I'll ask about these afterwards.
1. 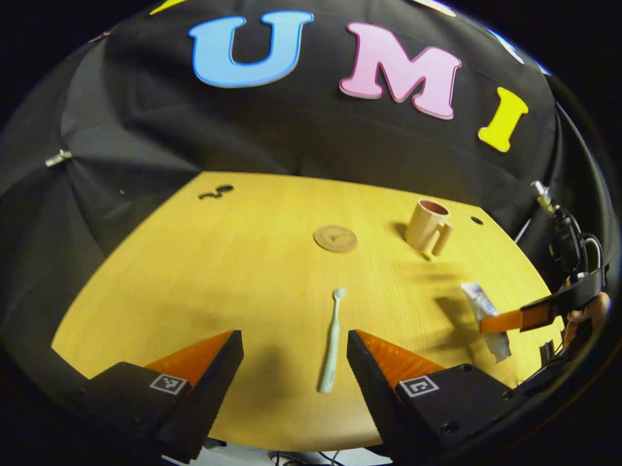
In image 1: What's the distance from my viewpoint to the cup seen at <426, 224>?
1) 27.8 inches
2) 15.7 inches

2

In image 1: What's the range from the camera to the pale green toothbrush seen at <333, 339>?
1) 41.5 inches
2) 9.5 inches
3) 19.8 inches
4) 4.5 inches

2

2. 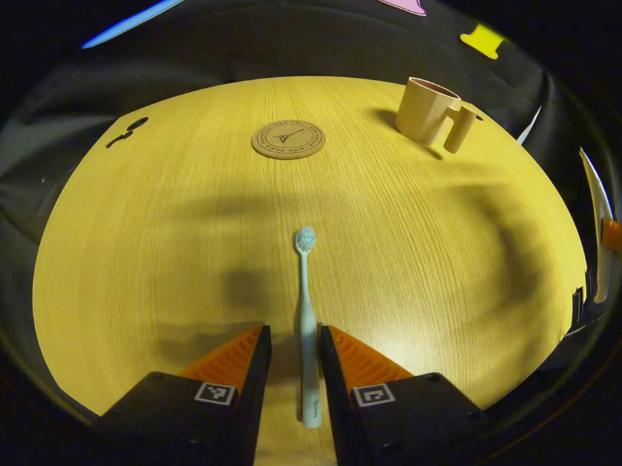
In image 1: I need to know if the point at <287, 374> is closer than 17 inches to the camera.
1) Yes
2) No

1

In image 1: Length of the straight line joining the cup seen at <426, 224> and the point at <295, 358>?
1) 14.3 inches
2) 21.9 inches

1

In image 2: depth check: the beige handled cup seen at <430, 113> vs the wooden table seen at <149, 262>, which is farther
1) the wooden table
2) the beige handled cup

2

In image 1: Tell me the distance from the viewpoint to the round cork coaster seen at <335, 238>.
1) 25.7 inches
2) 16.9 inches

2

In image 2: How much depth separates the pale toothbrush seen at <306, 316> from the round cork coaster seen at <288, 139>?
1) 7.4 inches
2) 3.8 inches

2

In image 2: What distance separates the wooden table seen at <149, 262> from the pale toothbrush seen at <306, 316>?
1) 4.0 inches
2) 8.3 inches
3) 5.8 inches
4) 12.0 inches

3

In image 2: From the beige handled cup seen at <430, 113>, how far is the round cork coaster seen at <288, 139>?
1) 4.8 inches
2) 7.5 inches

2

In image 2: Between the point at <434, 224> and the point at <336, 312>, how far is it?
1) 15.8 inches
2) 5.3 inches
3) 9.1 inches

2

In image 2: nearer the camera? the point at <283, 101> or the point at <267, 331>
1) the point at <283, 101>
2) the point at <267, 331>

2

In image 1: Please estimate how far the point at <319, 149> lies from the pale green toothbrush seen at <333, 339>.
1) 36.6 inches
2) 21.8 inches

2

